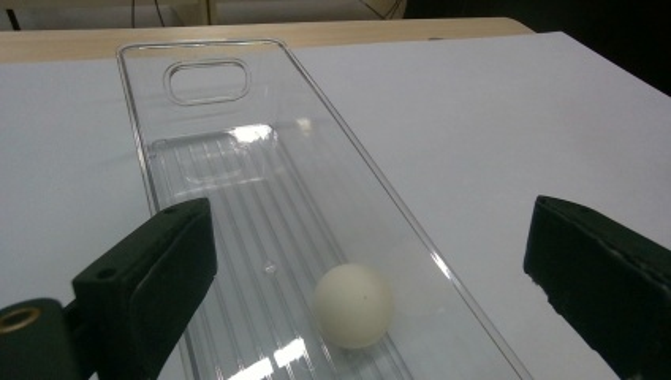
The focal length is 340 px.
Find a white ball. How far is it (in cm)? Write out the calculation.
Location: (353, 304)
Edge pixels: (353, 263), (353, 349)
Size in the image = 349 - 263 = 86 px
Actual size ≈ 4.0 cm
Depth = focal length × actual size / size in the image = 340 × 4.0 / 86 = 15.8 cm
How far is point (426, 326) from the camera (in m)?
0.20
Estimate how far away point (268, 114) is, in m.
0.27
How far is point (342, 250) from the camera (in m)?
0.22
